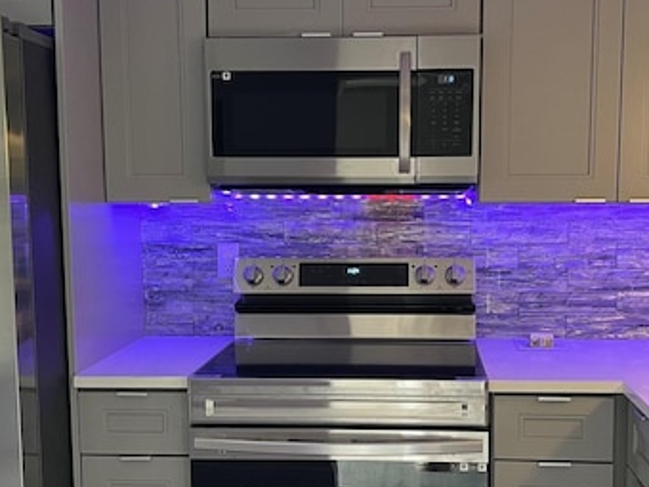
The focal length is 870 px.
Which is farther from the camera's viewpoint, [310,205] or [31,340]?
[310,205]

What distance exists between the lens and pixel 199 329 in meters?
2.94

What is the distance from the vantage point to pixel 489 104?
251 cm

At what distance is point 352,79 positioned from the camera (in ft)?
8.12

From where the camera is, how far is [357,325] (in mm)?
2736

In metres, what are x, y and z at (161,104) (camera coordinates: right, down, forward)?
(-0.48, -0.41, 2.58)

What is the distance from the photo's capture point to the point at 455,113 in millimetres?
2452

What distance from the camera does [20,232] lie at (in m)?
2.08

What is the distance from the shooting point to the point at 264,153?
252 cm

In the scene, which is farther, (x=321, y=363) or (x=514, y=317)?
(x=514, y=317)

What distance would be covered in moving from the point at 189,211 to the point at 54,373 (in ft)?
2.61

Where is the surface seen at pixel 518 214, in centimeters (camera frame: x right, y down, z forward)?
(63, -9, 281)

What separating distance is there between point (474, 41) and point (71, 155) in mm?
1143

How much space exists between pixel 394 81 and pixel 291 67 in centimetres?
29

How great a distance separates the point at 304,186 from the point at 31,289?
83 cm

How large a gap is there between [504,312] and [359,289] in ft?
1.63

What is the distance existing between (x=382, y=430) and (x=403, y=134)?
82 cm

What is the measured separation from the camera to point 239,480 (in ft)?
7.48

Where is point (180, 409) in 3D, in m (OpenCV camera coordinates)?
(-0.39, 0.45, 2.35)

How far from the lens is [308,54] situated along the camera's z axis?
2481 mm

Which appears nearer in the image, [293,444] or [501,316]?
[293,444]
